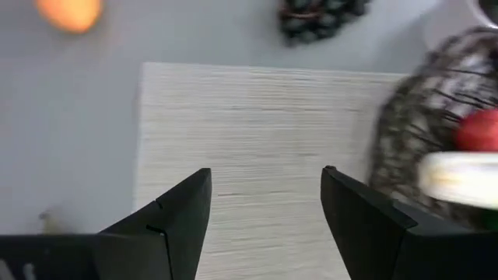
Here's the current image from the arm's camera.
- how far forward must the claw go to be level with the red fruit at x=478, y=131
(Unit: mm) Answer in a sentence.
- Ignoring sideways offset, the red fruit at x=478, y=131 is ahead of the fingertips along the tool axis by 180 mm.
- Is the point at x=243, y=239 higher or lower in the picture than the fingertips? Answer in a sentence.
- The point at x=243, y=239 is lower in the picture.
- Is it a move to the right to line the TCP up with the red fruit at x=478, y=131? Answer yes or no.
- Yes.
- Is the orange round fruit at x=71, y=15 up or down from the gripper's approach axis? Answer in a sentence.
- In the gripper's own frame, pointing straight at the orange round fruit at x=71, y=15 requires the gripper to move up.
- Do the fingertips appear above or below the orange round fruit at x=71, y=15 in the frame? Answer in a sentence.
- The fingertips appear below the orange round fruit at x=71, y=15 in the frame.
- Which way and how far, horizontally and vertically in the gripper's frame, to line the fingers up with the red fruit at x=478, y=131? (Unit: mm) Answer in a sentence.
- To center the red fruit at x=478, y=131 on the tool axis, the gripper moves 257 mm to the right and 39 mm down.
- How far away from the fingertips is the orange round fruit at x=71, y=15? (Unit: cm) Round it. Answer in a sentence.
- The distance separating the orange round fruit at x=71, y=15 from the fingertips is 27 cm.
